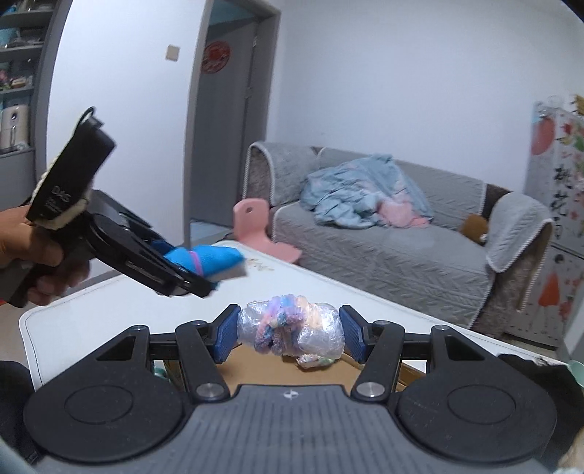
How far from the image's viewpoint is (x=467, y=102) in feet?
4.16

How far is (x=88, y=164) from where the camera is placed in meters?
0.15

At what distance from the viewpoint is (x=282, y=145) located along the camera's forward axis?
1541 mm

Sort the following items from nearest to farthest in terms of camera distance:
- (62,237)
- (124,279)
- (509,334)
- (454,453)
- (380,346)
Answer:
1. (454,453)
2. (380,346)
3. (62,237)
4. (124,279)
5. (509,334)

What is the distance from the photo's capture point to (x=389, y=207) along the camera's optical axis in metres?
1.37

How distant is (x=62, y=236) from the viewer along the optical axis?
0.531ft

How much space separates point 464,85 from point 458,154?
48.4cm

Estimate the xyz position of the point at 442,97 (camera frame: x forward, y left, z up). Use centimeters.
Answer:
(134.6, -97.7, 96.9)

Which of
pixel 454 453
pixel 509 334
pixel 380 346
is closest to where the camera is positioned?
pixel 454 453

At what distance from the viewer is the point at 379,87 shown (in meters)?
1.55

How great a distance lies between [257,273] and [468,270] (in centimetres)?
90.3

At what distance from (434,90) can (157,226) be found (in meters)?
1.95

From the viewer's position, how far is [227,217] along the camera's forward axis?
2.30 metres

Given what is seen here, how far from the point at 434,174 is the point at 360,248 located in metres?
0.76

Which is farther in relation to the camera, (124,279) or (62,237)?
(124,279)

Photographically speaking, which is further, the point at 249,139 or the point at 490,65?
the point at 249,139

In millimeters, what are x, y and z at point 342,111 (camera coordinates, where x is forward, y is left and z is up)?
(1743, -368, 975)

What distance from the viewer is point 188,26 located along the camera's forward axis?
111.8 cm

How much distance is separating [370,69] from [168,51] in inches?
52.16

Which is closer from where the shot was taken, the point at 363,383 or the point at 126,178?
the point at 363,383

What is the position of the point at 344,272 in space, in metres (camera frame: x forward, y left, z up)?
(1.273, -0.256, -0.115)

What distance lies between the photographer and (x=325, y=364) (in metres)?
0.37

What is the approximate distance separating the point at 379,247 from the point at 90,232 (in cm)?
113.5
